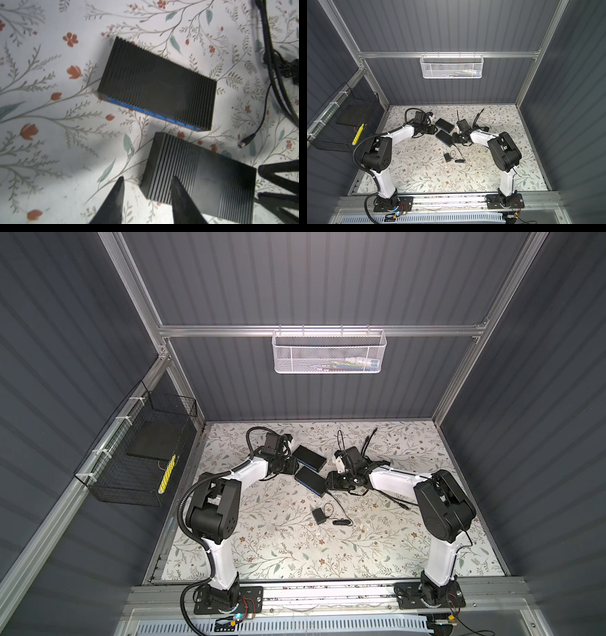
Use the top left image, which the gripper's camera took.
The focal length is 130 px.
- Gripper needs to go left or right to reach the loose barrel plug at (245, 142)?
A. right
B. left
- A
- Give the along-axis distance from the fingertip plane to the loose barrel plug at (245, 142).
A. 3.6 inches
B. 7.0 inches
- A
